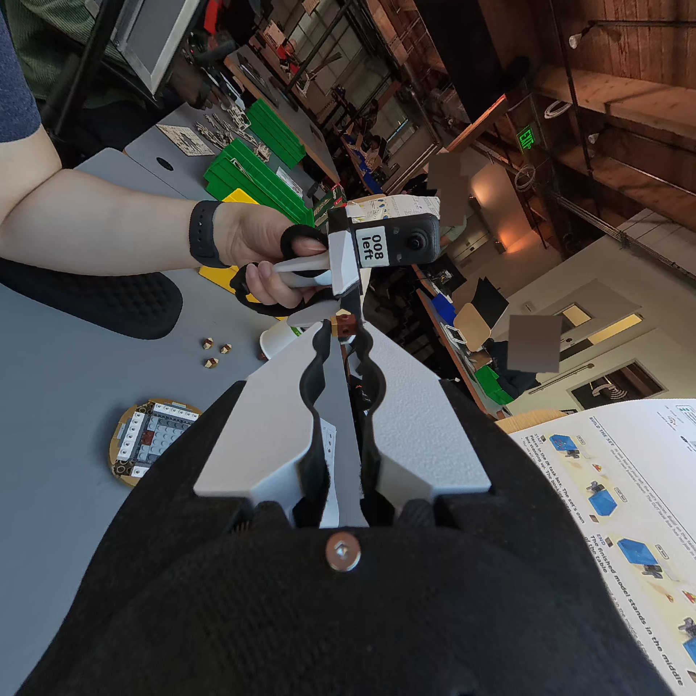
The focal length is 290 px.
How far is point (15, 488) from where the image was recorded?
0.23m

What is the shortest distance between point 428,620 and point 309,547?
0.02 metres

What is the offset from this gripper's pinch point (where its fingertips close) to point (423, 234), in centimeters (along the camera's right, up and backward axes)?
(7.3, 9.3, -12.0)

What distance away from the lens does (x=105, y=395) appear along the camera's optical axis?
311 mm

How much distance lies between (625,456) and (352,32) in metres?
7.22

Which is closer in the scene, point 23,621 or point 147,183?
point 23,621

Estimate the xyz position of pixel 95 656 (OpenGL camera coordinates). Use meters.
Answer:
(-0.034, -0.042, -0.040)

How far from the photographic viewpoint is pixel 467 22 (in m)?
3.71

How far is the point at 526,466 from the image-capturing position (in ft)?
0.22

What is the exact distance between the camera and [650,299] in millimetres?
3778

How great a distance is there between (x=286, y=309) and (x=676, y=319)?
204.13 inches

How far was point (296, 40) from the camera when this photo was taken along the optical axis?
4897 millimetres

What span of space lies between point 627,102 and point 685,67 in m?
0.46

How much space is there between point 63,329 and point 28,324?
0.087 feet

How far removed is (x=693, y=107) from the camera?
2.62 m

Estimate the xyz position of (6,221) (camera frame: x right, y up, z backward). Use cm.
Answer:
(-29.9, 11.1, -25.6)

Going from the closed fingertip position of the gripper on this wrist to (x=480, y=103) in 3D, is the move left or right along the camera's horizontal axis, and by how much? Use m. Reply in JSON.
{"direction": "right", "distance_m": 1.997}

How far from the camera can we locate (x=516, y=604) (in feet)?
0.14

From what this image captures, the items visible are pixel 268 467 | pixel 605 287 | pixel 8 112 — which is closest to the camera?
pixel 268 467

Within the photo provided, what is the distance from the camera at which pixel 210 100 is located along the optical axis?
1098mm

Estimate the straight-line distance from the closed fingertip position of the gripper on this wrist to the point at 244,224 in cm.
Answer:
17.6

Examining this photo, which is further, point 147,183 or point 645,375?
point 645,375

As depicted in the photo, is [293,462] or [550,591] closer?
[550,591]

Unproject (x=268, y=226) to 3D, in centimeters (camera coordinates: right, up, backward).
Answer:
(-7.0, 10.7, -25.7)

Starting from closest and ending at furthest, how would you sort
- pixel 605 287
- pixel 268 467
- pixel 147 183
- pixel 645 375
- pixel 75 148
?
pixel 268 467 → pixel 147 183 → pixel 75 148 → pixel 645 375 → pixel 605 287

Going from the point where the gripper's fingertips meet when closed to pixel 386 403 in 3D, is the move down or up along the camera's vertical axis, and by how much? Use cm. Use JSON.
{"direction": "down", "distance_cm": 2.9}

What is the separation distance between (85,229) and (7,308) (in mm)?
123
